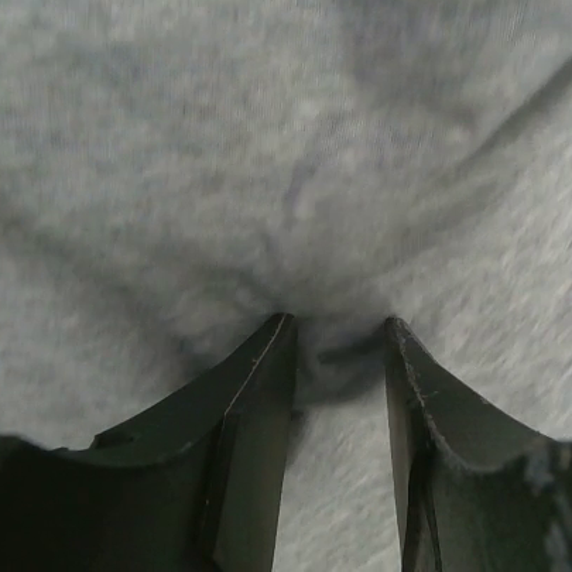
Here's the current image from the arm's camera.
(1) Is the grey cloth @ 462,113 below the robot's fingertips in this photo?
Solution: No.
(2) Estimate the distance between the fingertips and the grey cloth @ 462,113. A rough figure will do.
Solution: Approximately 7 centimetres.
